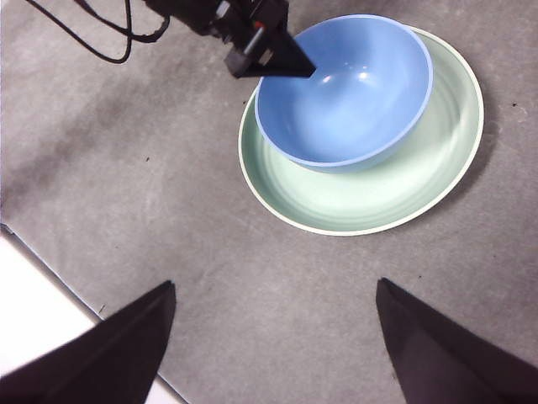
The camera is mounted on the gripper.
(1) do i go right to grab the white strip at pixel (34,337)? Return a boolean.
Solution: false
(2) From the jaws, how far left or right is the blue bowl at pixel (345,93)? Tell me briefly.
Solution: It comes to 6.3 cm right.
(3) Project the fingertip-to-blue bowl at pixel (345,93) vector onto the approach axis: how long is it? Tell me briefly.
Solution: 25.7 cm or so.
